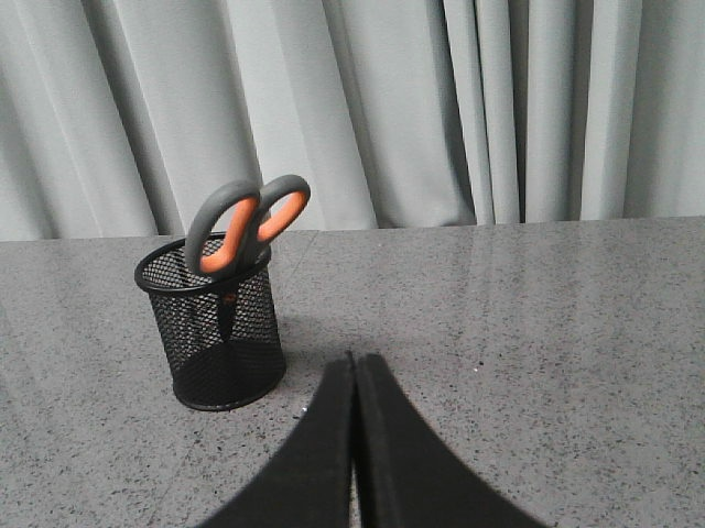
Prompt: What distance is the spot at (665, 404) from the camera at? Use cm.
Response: Estimated at 32.3 centimetres.

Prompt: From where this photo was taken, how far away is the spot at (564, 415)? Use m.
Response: 0.324 metres, roughly.

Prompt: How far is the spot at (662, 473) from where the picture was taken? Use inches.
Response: About 11.0 inches.

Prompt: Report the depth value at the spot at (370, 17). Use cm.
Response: Somewhere near 57.6 centimetres.

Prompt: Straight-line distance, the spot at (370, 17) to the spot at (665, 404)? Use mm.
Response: ~456 millimetres

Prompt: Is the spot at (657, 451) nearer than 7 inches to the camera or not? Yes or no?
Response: No

